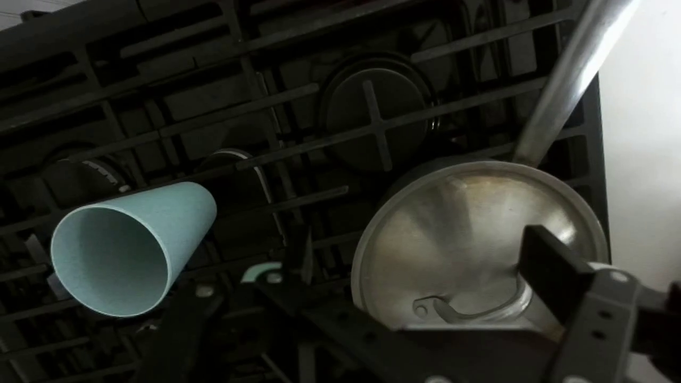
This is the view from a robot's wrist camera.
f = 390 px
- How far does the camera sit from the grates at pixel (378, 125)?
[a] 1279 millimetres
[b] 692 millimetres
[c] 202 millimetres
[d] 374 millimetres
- d
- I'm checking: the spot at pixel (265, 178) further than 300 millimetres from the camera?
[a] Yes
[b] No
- a
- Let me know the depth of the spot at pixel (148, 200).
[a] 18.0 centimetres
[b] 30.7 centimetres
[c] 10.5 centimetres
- b
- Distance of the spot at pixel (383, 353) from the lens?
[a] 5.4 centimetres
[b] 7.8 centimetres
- b
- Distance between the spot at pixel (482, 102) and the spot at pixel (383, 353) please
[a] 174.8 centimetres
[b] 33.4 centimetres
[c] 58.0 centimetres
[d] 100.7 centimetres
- b
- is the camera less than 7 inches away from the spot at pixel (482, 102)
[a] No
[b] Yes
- a
